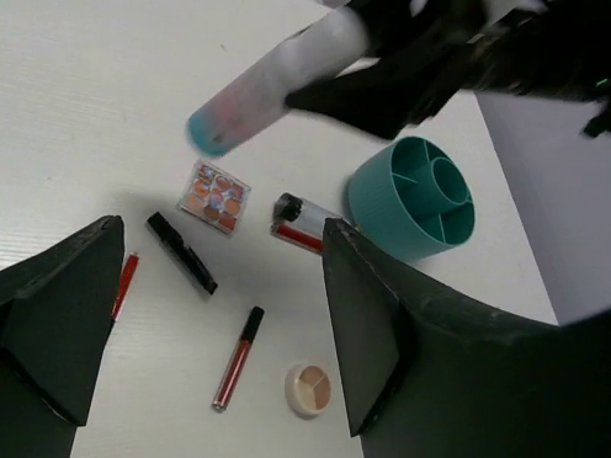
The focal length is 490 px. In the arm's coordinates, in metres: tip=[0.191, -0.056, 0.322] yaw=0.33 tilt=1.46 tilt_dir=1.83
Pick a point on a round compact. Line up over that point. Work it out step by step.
Round compact: pixel (309, 389)
Going straight down, the gripper lands at: (29, 370)
Error right in the picture ≈ 0.265 m
Error up in the picture ≈ 0.002 m
Picture right, in the arm's axes = (cos(yaw), sin(yaw)) = (cos(0.33), sin(0.33)) = (0.946, 0.324)
Picture up, in the arm's axes = (-sin(yaw), cos(yaw)) = (-0.324, 0.946)
Move = error right * picture right + error up * picture up = 0.265 * (0.946, 0.324) + 0.002 * (-0.324, 0.946) = (0.250, 0.088) m
New position = tip + move = (0.191, -0.056) + (0.250, 0.088) = (0.441, 0.032) m
Distance to move = sqrt(0.250^2 + 0.088^2) = 0.265 m
Already lined up (within 0.02 m)? 0.265 >= 0.02, so no
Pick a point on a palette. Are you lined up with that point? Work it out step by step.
Palette: pixel (216, 197)
Going straight down, the gripper lands at: (29, 370)
Error right in the picture ≈ 0.155 m
Error up in the picture ≈ 0.193 m
Picture right, in the arm's axes = (cos(yaw), sin(yaw)) = (cos(0.33), sin(0.33)) = (0.946, 0.324)
Picture up, in the arm's axes = (-sin(yaw), cos(yaw)) = (-0.324, 0.946)
Move = error right * picture right + error up * picture up = 0.155 * (0.946, 0.324) + 0.193 * (-0.324, 0.946) = (0.084, 0.233) m
New position = tip + move = (0.191, -0.056) + (0.084, 0.233) = (0.275, 0.177) m
Distance to move = sqrt(0.084^2 + 0.233^2) = 0.248 m
Lined up (within 0.02 m)? 0.248 >= 0.02, so no
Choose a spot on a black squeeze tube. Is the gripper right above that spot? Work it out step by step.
Black squeeze tube: pixel (169, 235)
Going straight down, the gripper lands at: (29, 370)
Error right in the picture ≈ 0.101 m
Error up in the picture ≈ 0.131 m
Picture right, in the arm's axes = (cos(yaw), sin(yaw)) = (cos(0.33), sin(0.33)) = (0.946, 0.324)
Picture up, in the arm's axes = (-sin(yaw), cos(yaw)) = (-0.324, 0.946)
Move = error right * picture right + error up * picture up = 0.101 * (0.946, 0.324) + 0.131 * (-0.324, 0.946) = (0.053, 0.157) m
New position = tip + move = (0.191, -0.056) + (0.053, 0.157) = (0.244, 0.101) m
Distance to move = sqrt(0.053^2 + 0.157^2) = 0.166 m
Lined up (within 0.02 m)? 0.166 >= 0.02, so no
